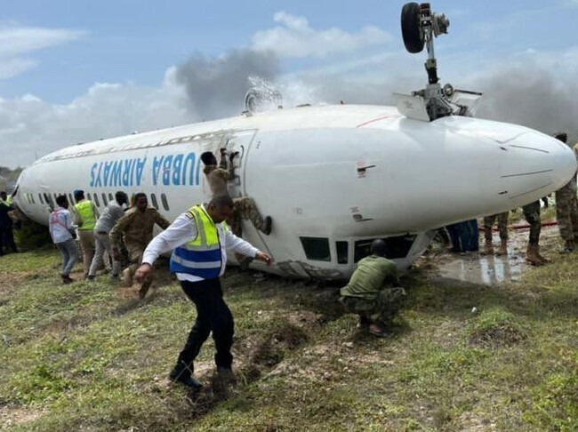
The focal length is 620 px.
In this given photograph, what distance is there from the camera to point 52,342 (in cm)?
758

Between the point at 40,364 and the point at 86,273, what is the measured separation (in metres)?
5.78

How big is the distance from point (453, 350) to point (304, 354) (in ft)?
4.86

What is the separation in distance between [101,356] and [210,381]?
1663 millimetres

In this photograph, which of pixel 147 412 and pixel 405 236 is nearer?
pixel 147 412

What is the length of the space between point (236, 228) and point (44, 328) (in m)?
3.05

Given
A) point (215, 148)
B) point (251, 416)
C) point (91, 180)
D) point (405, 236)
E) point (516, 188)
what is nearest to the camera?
point (251, 416)

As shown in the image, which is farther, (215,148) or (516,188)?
(215,148)

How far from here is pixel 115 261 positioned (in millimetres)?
11078

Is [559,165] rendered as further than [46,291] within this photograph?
No

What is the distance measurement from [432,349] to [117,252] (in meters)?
6.32

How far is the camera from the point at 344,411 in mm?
4957

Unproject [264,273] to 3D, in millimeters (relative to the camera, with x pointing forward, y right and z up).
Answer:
(10172, -402, -942)

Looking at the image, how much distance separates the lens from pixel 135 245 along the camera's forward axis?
413 inches

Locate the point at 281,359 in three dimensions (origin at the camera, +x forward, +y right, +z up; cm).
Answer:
(646, -8, -150)

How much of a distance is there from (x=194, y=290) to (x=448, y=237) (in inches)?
289

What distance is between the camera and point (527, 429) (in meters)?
4.26

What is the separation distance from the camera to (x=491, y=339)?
6.06 m

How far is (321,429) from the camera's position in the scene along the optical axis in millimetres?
4703

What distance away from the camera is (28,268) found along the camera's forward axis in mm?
15805

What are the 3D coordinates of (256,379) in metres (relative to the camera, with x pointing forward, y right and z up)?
(5.93, -0.31, -1.56)

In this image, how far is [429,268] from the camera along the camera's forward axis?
10.0 metres

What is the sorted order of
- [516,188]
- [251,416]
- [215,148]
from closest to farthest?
[251,416] → [516,188] → [215,148]
